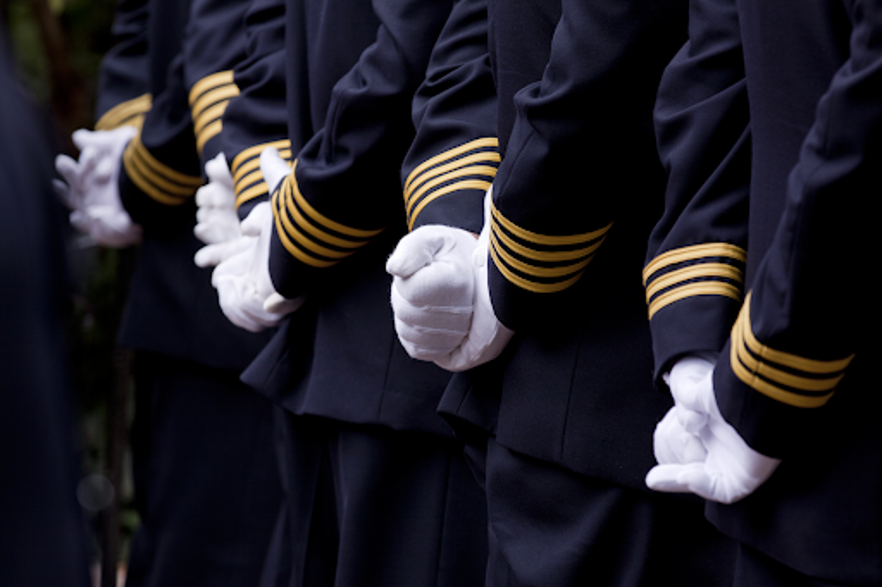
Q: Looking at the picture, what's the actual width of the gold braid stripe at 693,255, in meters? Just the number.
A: 0.01
